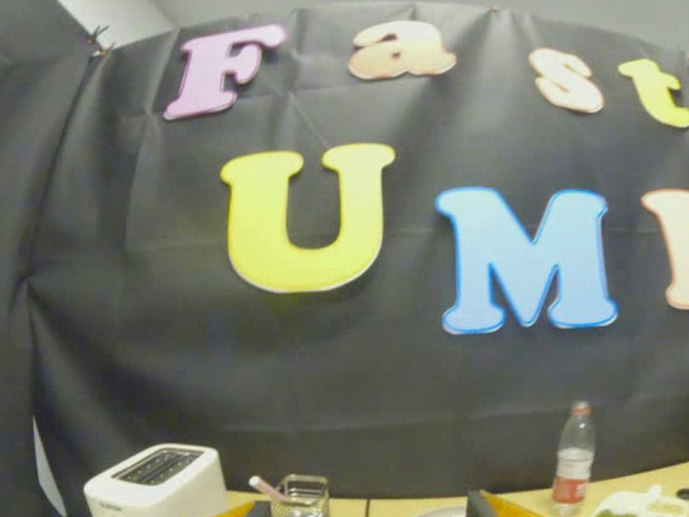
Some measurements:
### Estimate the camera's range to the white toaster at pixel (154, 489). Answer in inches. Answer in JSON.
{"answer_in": 16.2}

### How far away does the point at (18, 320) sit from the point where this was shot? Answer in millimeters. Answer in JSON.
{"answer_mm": 734}

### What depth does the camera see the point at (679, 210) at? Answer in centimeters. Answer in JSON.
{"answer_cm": 77.7}

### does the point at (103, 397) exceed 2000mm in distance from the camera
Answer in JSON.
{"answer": false}

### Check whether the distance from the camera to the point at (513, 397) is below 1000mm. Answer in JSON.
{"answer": true}

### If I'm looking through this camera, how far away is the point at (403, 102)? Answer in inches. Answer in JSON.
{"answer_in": 36.0}

